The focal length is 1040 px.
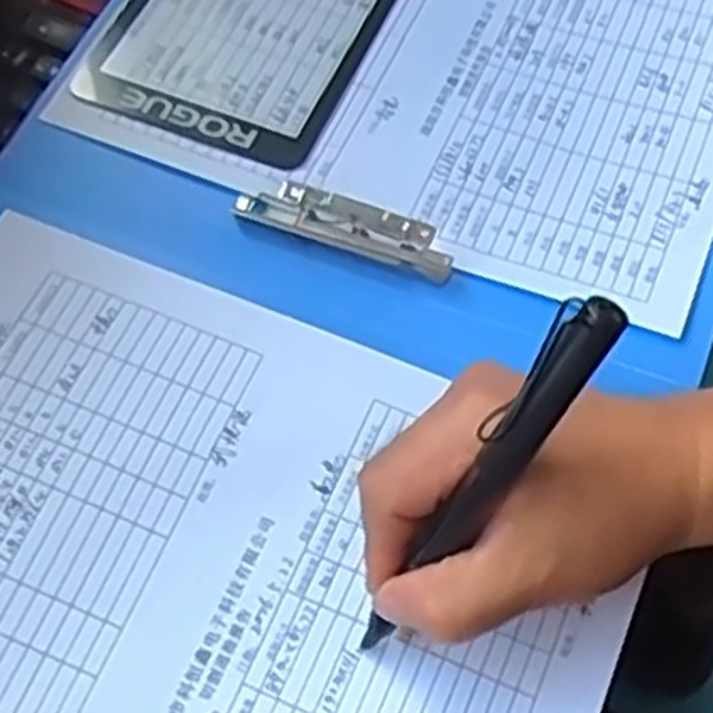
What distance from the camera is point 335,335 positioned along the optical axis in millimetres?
422

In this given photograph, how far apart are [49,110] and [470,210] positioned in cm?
19.6

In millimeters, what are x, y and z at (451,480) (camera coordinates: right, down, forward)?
(29, 38, 321)

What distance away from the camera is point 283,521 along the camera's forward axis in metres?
0.392

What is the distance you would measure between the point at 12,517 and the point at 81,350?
0.229 ft

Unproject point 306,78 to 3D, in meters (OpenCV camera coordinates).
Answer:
(-0.023, -0.129, 0.483)

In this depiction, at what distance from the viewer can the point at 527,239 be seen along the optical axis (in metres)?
0.440

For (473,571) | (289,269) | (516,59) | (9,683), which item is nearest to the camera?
(473,571)

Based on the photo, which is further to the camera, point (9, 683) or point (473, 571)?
point (9, 683)

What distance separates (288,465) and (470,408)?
0.344 feet

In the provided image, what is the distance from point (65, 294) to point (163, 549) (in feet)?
0.378

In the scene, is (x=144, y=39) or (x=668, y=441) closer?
(x=668, y=441)

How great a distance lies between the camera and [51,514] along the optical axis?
1.290ft

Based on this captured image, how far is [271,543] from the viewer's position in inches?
15.32

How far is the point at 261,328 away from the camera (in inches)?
16.65

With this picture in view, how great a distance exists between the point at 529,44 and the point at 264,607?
286mm

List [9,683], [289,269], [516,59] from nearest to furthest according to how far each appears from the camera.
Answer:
[9,683]
[289,269]
[516,59]

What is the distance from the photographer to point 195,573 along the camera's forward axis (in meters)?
0.387

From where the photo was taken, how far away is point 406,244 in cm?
43.4

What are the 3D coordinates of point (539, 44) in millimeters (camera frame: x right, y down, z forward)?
(87, -147, 488)

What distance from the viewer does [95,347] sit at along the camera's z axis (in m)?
0.419

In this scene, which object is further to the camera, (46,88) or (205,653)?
(46,88)
